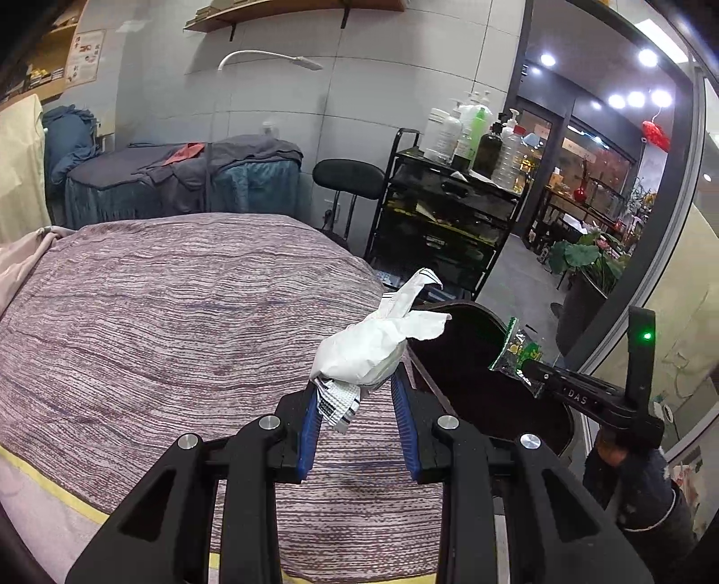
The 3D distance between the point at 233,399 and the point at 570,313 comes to 212.7 cm.
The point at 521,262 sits 288.1 cm from the camera.
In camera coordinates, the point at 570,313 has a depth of 158.2 cm.
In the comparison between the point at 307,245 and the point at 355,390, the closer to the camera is the point at 355,390.
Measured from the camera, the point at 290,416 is 8.3 cm away.
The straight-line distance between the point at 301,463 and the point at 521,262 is 344.9 cm.
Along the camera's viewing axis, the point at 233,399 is 21.6 cm out.
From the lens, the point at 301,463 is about 6.5 cm away.
